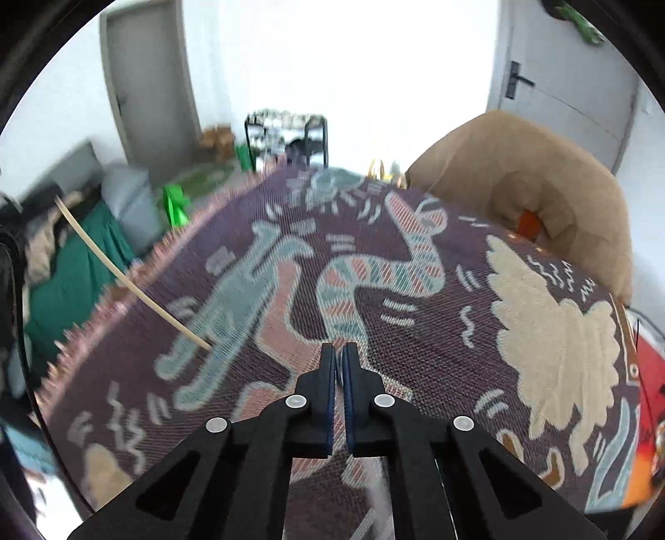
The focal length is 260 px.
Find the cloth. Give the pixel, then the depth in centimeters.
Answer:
(416, 353), 20.6 centimeters

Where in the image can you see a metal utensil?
(340, 370)

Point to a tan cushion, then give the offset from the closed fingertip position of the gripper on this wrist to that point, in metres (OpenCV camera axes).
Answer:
(520, 166), offset (0.369, -0.278, 0.246)

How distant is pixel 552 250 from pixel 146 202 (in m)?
1.711

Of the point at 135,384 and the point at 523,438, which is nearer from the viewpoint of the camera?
the point at 523,438

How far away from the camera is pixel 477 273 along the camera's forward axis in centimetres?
26.2

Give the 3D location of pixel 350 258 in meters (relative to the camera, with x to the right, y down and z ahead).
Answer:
(0.016, -0.030, 0.275)

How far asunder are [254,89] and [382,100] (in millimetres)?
1090

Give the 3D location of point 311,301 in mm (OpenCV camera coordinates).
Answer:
(-24, 14, 240)

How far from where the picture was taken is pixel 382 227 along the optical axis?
0.310m

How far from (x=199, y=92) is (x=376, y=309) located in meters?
2.710

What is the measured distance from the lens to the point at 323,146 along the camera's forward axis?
5.358ft

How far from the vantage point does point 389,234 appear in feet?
0.987

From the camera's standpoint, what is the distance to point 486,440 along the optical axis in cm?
5.5

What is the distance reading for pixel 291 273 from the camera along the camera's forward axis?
0.861 feet

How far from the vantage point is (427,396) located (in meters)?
0.181

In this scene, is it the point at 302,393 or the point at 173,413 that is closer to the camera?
the point at 302,393

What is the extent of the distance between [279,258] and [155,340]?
163 mm

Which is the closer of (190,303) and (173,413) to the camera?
(173,413)

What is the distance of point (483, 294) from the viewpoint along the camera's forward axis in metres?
0.244
